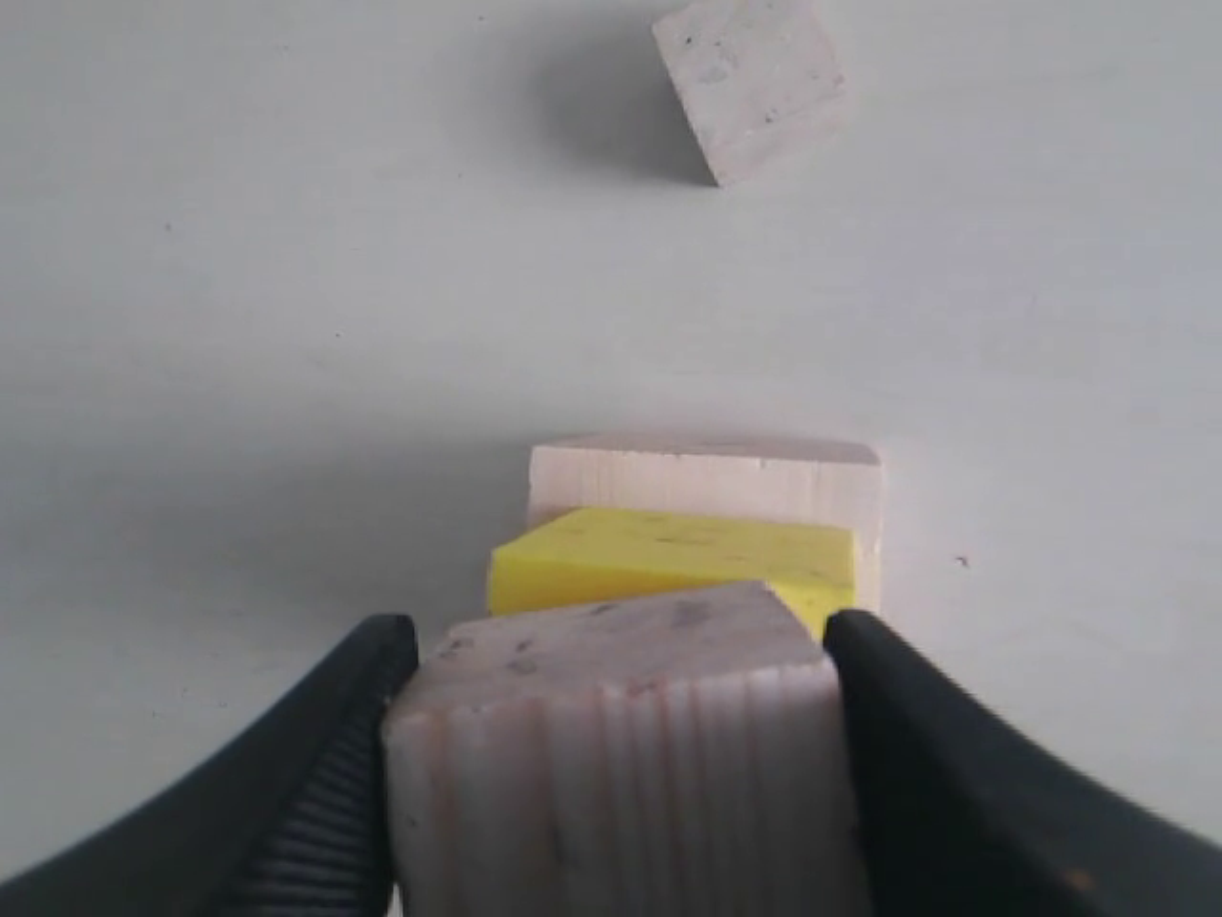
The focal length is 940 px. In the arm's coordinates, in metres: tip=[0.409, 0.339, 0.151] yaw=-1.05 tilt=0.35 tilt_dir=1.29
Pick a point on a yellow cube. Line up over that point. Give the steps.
Yellow cube: pixel (596, 554)
Spot straight below the gripper: (620, 684)
Error right in the picture ~ -0.013 m
Error up in the picture ~ 0.006 m
Picture right, in the arm's axes = (cos(yaw), sin(yaw)) = (cos(-1.05), sin(-1.05)) = (0.498, -0.867)
Picture up, in the arm's axes = (-sin(yaw), cos(yaw)) = (0.867, 0.498)
Move = error right * picture right + error up * picture up = -0.013 * (0.498, -0.867) + 0.006 * (0.867, 0.498) = (-0.001, 0.014) m
New position = tip + move = (0.409, 0.339) + (-0.001, 0.014) = (0.408, 0.353) m
Distance to move = sqrt((-0.001)**2 + 0.014**2) = 0.014 m
Lined up before the move (within 0.02 m)? 0.014 < 0.02, so yes
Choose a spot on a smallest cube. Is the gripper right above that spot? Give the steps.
Smallest cube: pixel (753, 65)
Spot straight below the gripper: (620, 684)
Error right in the picture ~ 0.001 m
Error up in the picture ~ 0.112 m
Picture right, in the arm's axes = (cos(yaw), sin(yaw)) = (cos(-1.05), sin(-1.05)) = (0.498, -0.867)
Picture up, in the arm's axes = (-sin(yaw), cos(yaw)) = (0.867, 0.498)
Move = error right * picture right + error up * picture up = 0.001 * (0.498, -0.867) + 0.112 * (0.867, 0.498) = (0.098, 0.055) m
New position = tip + move = (0.409, 0.339) + (0.098, 0.055) = (0.507, 0.394) m
Distance to move = sqrt(0.098**2 + 0.055**2) = 0.112 m
Lined up (within 0.02 m)? 0.112 >= 0.02, so no
